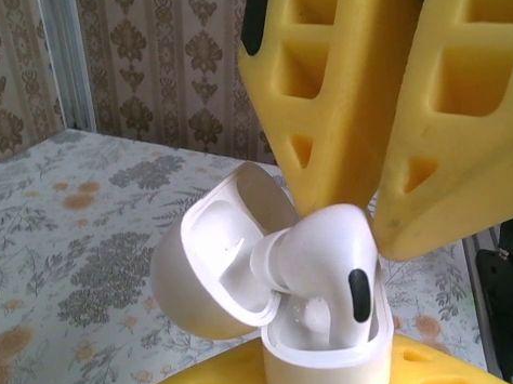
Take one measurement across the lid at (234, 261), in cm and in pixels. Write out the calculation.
Real span ~ 2.1 cm
Opposite edges: (186, 213), (278, 305)
Span in the image = sqrt((278 - 186)**2 + (305 - 213)**2) = 130 px
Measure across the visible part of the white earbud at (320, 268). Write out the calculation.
Real span ~ 2.0 cm
Opposite edges: (298, 223), (358, 344)
Span in the image = sqrt((358 - 298)**2 + (344 - 223)**2) = 135 px
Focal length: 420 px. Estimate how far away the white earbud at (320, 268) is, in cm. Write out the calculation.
Depth = focal length * real span / span in the image = 420 * 2.0 / 135 = 6.2 cm
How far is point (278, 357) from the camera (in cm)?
6.1
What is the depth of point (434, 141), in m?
0.062
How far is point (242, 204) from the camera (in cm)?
8.0
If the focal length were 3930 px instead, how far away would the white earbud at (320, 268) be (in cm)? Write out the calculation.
Depth = focal length * real span / span in the image = 3930 * 2.0 / 135 = 58.2 cm
